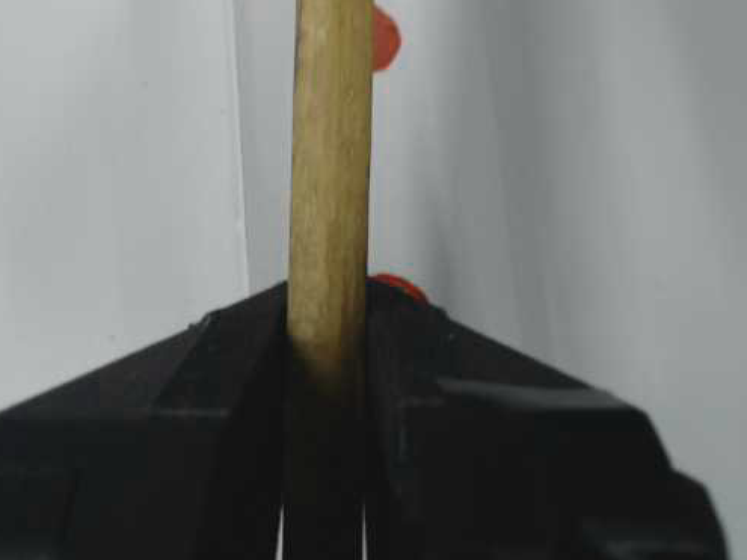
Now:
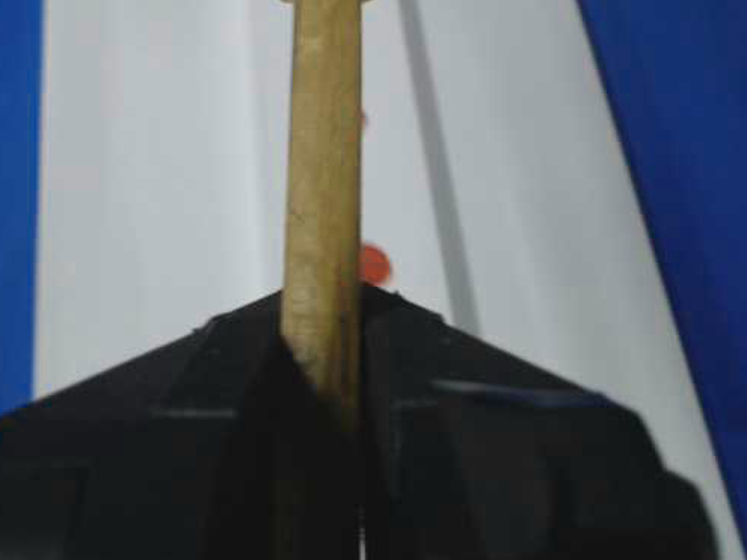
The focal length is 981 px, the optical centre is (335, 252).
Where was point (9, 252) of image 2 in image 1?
out of view
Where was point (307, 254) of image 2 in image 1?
moved
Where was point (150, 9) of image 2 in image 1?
out of view
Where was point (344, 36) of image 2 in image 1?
moved
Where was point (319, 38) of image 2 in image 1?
moved
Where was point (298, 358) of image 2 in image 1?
moved
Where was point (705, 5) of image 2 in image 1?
out of view
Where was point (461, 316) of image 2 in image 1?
hidden
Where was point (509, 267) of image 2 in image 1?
[569, 271]
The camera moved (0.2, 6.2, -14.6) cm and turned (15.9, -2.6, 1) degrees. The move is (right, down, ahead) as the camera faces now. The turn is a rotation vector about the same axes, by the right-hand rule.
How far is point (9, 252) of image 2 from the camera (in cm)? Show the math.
Match in image 1: out of view, so can't triangulate
Depth ≈ 35.9 cm
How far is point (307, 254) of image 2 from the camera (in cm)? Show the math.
Match in image 1: it moved, so can't triangulate
Depth ≈ 12.1 cm
